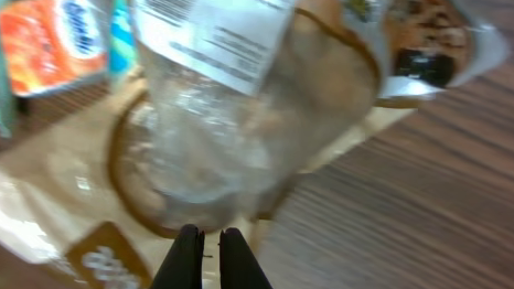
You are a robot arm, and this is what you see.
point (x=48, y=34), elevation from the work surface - 2.7 centimetres
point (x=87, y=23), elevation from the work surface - 2.6 centimetres
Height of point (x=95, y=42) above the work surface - 2.5 centimetres
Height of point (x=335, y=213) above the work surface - 0.0 centimetres
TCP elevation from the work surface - 9.7 centimetres
